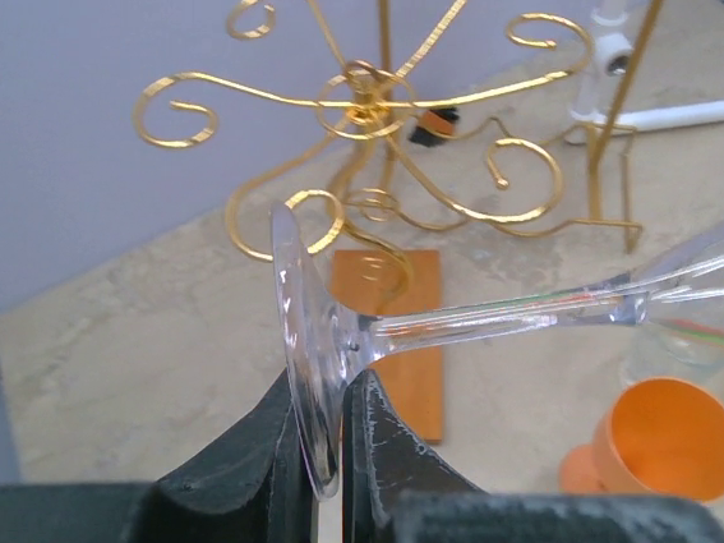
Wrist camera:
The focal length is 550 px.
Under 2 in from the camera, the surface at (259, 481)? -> No.
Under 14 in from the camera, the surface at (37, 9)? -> No.
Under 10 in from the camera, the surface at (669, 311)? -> Yes.
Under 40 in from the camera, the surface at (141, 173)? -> Yes.
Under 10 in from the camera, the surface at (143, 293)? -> No.
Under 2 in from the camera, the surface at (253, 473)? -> No.
